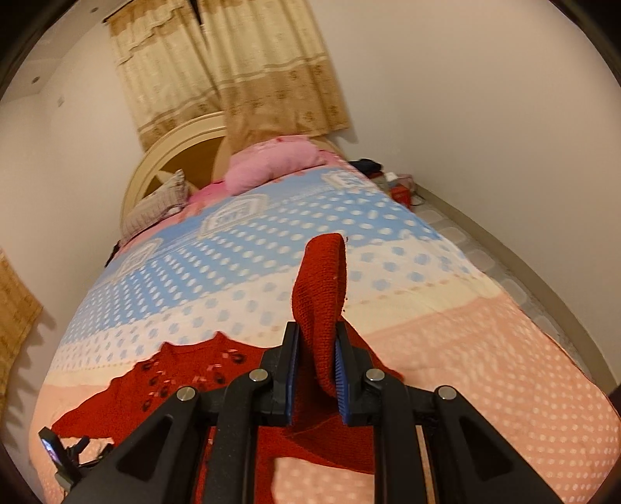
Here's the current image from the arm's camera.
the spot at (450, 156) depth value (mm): 1209
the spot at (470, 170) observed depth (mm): 1083
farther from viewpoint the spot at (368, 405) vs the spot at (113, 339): spot at (113, 339)
